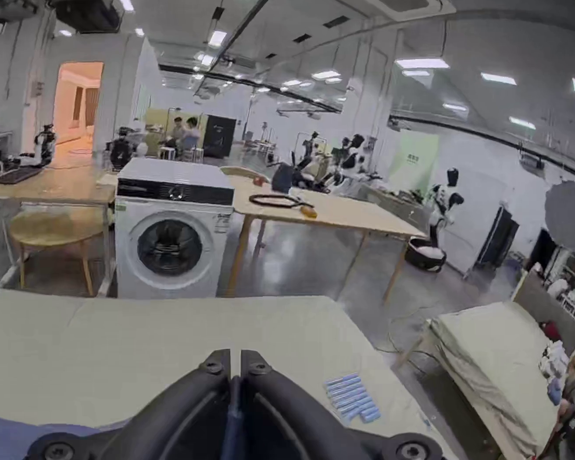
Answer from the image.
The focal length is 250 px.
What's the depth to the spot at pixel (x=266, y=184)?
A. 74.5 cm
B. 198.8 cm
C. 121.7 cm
B
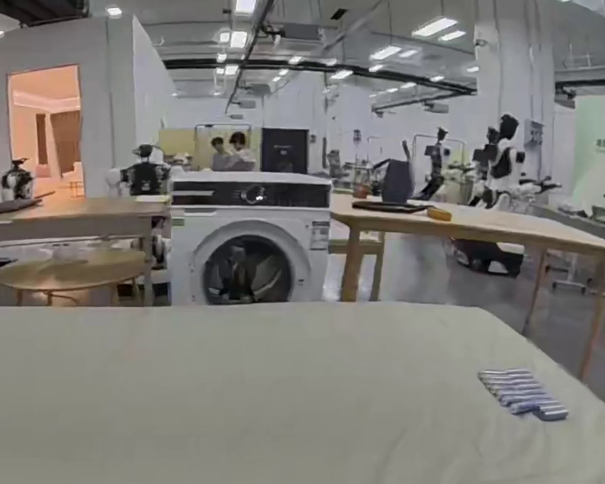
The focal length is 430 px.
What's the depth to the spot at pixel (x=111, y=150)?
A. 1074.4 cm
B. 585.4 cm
B
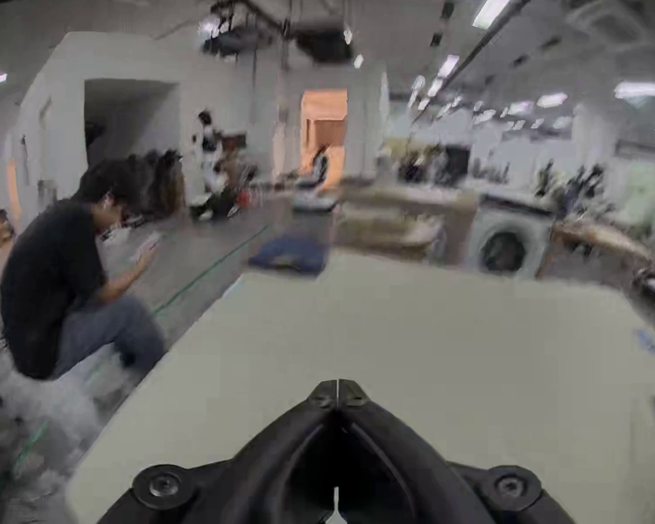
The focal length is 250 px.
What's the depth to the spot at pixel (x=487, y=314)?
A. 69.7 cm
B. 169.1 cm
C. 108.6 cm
A
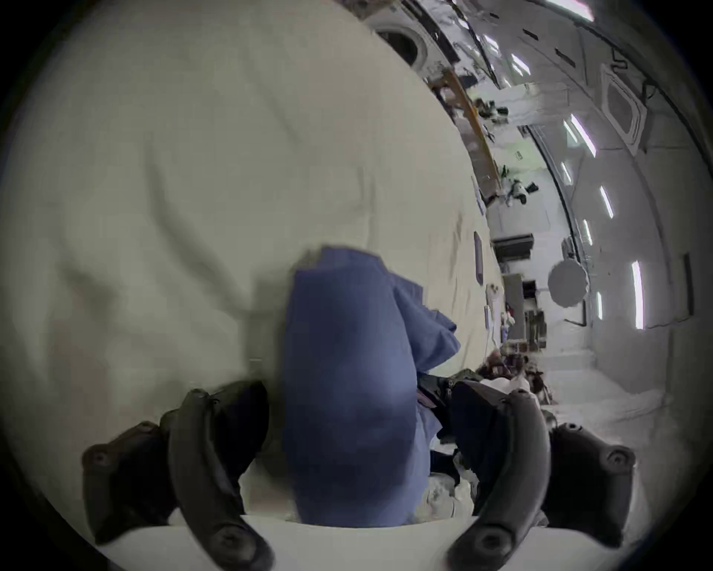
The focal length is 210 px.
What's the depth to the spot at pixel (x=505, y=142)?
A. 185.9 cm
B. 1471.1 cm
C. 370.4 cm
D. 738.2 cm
C
